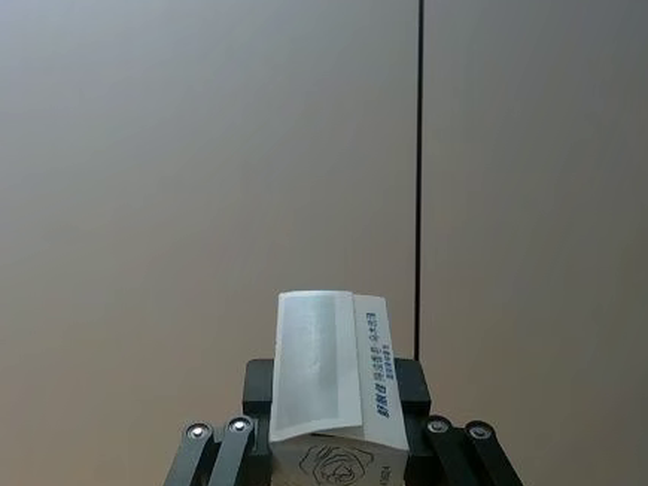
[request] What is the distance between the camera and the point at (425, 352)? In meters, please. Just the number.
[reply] 0.459
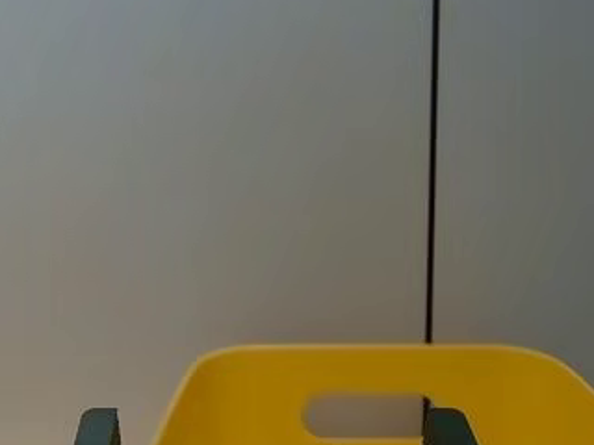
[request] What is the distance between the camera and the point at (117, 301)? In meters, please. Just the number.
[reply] 0.429
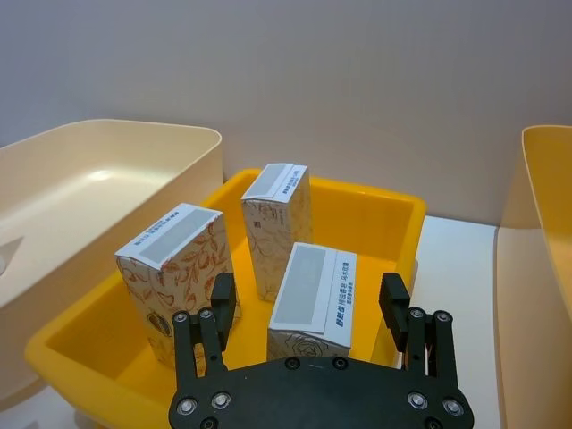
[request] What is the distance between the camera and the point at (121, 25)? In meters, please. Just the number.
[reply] 0.423
